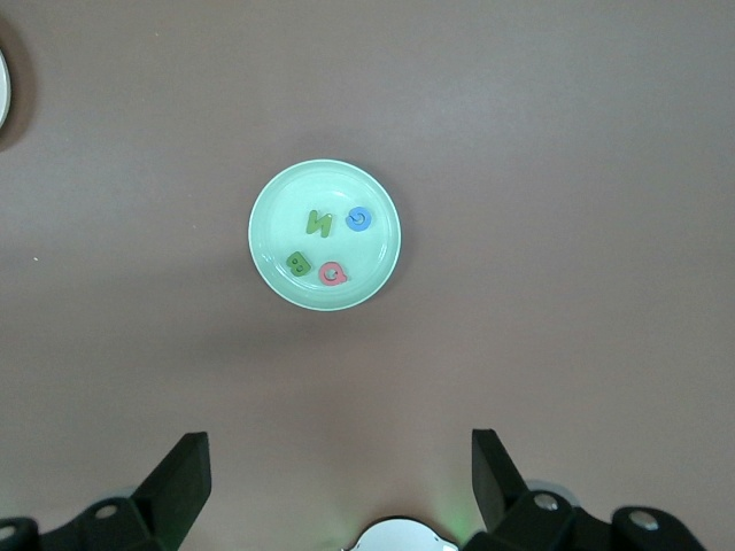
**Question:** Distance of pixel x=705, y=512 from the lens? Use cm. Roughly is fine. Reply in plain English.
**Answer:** Seen from the camera, pixel x=705, y=512 lies at a depth of 68 cm.

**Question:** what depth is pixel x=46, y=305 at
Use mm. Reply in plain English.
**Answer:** Pixel x=46, y=305 lies at roughly 641 mm from the camera.

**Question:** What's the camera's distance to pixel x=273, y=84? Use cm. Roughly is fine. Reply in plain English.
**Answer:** Pixel x=273, y=84 has a depth from the camera of 56 cm.

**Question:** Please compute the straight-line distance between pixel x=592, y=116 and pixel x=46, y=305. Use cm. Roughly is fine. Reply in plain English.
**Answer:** Straight-line distance, pixel x=592, y=116 to pixel x=46, y=305: 79 cm.

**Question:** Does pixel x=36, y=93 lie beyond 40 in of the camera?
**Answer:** No.

